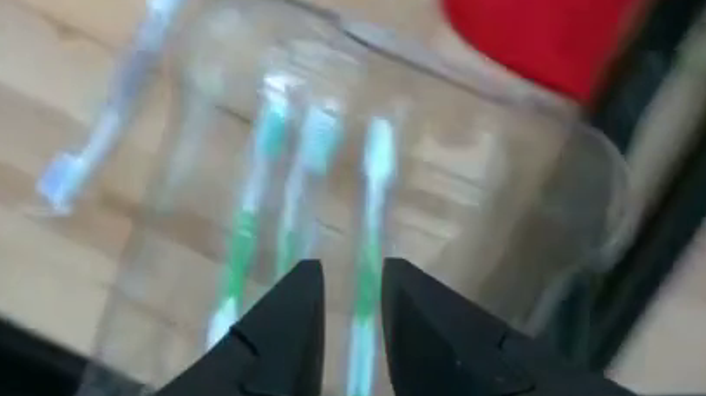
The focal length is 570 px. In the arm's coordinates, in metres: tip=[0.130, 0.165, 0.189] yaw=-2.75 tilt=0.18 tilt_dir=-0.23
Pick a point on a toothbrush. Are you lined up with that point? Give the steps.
Toothbrush: at (379, 155)
Spot straight below the gripper: (384, 133)
Gap right in the picture ≈ -0.003 m
Gap up in the picture ≈ -0.012 m
Picture right, in the arm's axes = (cos(yaw), sin(yaw)) = (cos(-2.75), sin(-2.75)) = (-0.924, -0.382)
Picture up, in the arm's axes = (-sin(yaw), cos(yaw)) = (0.382, -0.924)
Move = gap right × picture right + gap up × picture up = -0.003 × (-0.924, -0.382) + (-0.012) × (0.382, -0.924) = (-0.002, 0.012) m
Goal = tip + move = (0.130, 0.165) + (-0.002, 0.012) = (0.128, 0.177) m
Distance to move = √((-0.002)² + 0.012²) = 0.012 m
Lined up (within 0.02 m)? 0.012 < 0.02, so yes
